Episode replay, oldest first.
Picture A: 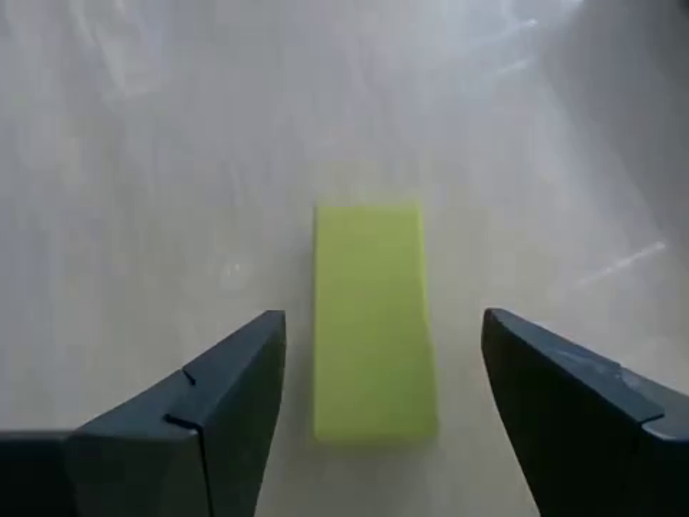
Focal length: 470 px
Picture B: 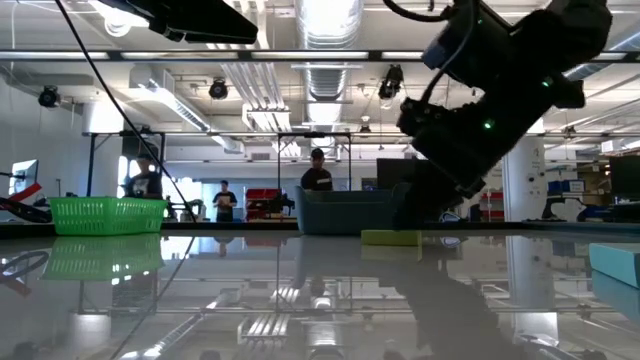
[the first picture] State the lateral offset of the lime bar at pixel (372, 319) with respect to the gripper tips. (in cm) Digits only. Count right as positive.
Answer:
-0.5
